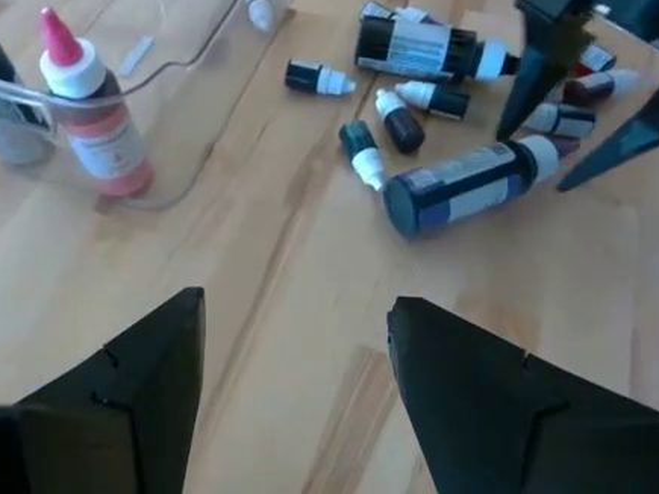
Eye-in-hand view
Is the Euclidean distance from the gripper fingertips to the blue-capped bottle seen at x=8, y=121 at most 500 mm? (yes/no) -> Yes
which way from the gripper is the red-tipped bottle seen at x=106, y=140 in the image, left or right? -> Left
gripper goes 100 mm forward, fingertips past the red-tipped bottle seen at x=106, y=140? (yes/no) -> No
